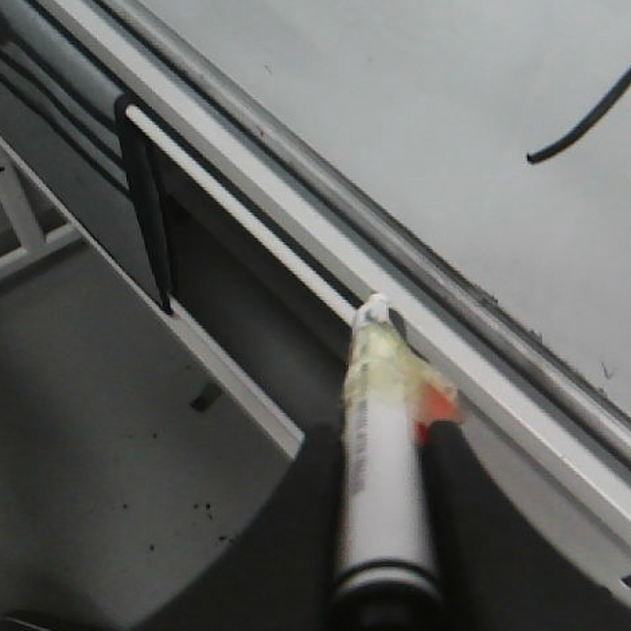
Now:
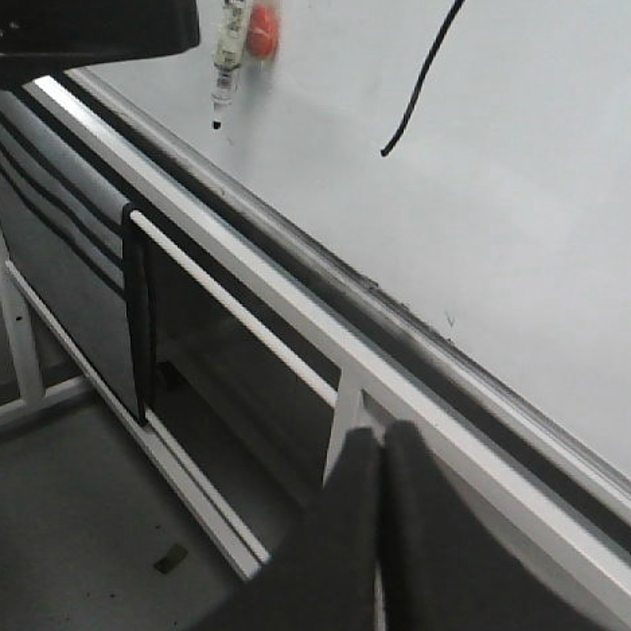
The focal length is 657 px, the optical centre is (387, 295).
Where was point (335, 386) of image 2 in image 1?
hidden
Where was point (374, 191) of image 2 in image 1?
[506, 201]
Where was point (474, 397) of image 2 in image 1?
[627, 456]
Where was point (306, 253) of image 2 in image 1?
[389, 238]
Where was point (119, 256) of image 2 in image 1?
[117, 154]
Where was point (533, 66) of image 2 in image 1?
out of view
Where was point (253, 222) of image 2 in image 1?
[309, 180]
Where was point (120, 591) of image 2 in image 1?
[162, 432]
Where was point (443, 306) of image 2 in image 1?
[598, 355]
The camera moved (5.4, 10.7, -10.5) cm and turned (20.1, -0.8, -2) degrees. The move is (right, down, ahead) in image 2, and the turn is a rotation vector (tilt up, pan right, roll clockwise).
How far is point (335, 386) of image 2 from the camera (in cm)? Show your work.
Same point in image 1: hidden, so can't triangulate
Depth ≈ 44.9 cm
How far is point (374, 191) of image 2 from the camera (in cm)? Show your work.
Same point in image 1: (506, 201)
Lens distortion: small
Corrected for the turn = (506, 201) rotated by (-20.1, 0.8, 2) degrees = (516, 439)
Disparity in y = 439 - 191 = 248 px
Pixels from centre = 439 - 295 = 144 px
Depth = (focal length * move down - pixels from centre * move ahead) / disparity = (657 * 10.7 - 144 * (-10.5)) / 248 = (7029.9 - (-1512)) / 248 = 8541.9 / 248 = 34.4 cm
